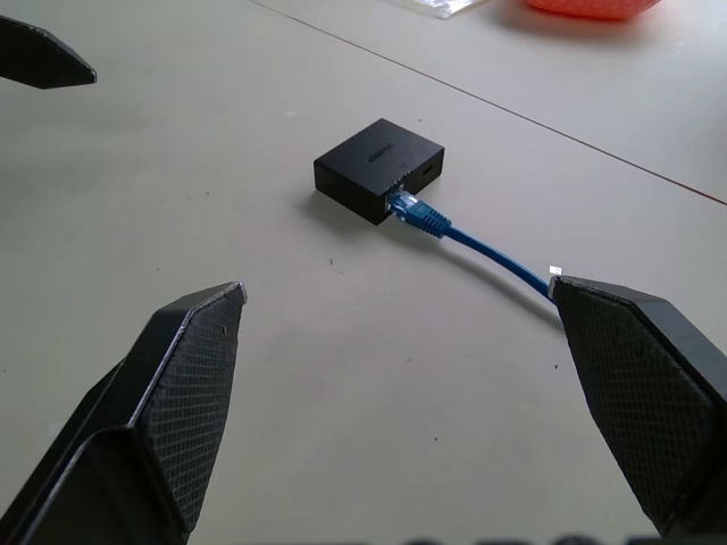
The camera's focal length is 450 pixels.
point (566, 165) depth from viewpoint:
251 millimeters
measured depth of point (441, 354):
172 millimeters
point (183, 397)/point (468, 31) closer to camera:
point (183, 397)
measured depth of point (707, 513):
60 millimeters
